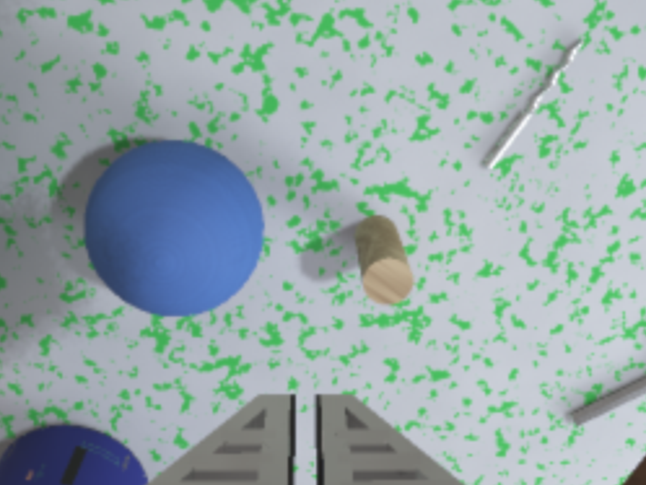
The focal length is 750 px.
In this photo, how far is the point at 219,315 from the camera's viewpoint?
33.7 centimetres

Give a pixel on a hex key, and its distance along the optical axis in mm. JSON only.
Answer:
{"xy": [636, 387], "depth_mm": 351}

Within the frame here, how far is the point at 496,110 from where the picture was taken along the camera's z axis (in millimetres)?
307

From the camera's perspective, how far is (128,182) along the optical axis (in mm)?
259

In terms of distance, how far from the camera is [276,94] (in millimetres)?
303

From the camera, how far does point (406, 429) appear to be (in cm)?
36.2

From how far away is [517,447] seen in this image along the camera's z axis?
0.368m

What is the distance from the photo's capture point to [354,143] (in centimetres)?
31.1

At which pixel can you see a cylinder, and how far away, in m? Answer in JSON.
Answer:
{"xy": [382, 260], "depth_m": 0.277}

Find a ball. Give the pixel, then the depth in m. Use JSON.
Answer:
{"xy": [175, 229], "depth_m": 0.254}

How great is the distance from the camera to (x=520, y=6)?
0.961ft
